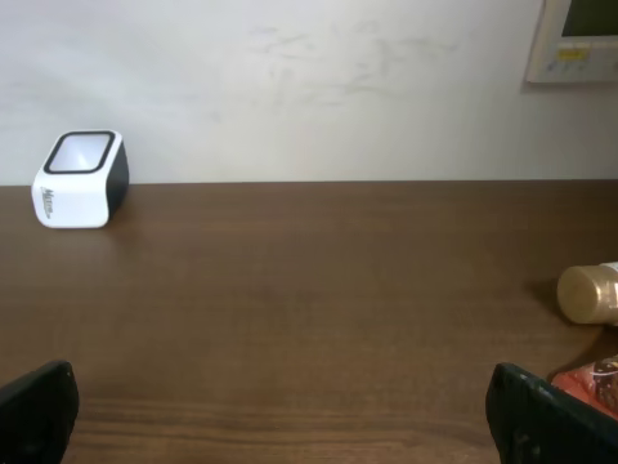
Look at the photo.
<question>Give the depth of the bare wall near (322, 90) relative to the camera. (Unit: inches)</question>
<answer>22.5 in or so.</answer>
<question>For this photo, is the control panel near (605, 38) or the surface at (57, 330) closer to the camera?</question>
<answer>The surface at (57, 330), by the look of it.</answer>
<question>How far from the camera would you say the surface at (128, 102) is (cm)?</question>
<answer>56.1 cm or so.</answer>
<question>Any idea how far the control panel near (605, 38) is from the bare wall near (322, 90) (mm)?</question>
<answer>They're about 364 mm apart.</answer>
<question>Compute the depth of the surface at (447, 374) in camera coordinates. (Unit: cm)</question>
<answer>That's 31.7 cm.</answer>
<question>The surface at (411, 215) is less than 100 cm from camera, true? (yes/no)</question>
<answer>Yes.</answer>
